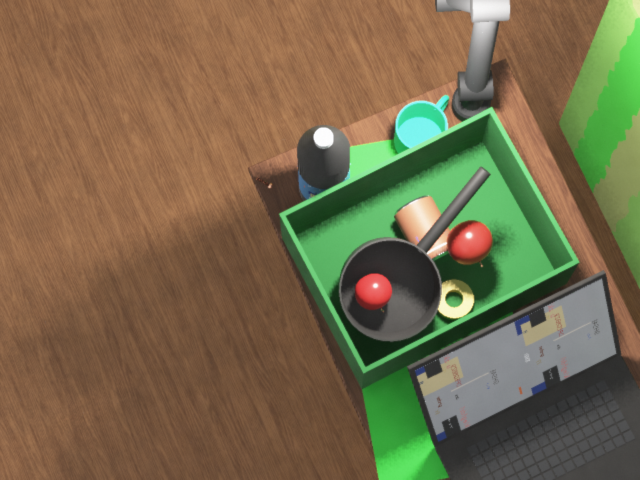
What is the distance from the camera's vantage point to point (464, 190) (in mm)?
3000

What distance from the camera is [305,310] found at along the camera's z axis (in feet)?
12.73

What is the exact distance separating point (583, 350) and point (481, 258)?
232mm

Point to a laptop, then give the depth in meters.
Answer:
[536,394], 3.117 meters

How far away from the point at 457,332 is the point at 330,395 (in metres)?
0.81

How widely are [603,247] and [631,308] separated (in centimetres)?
14.3

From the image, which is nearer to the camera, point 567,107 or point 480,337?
point 480,337

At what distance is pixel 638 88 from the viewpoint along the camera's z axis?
329.8cm

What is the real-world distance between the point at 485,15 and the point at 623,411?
2.450 ft

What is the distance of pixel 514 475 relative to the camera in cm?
308.9

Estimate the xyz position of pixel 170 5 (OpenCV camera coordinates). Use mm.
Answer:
(-329, -516, 4040)

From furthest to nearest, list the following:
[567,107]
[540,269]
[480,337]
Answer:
1. [567,107]
2. [540,269]
3. [480,337]

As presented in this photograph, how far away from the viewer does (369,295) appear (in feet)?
10.03

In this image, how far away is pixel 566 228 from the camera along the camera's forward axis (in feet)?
10.50

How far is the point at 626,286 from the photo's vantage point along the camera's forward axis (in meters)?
3.89

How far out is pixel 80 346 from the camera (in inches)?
152.18

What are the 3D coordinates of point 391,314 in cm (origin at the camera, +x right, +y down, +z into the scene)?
(12.1, 12.7, 312.0)

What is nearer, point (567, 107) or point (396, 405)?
point (396, 405)
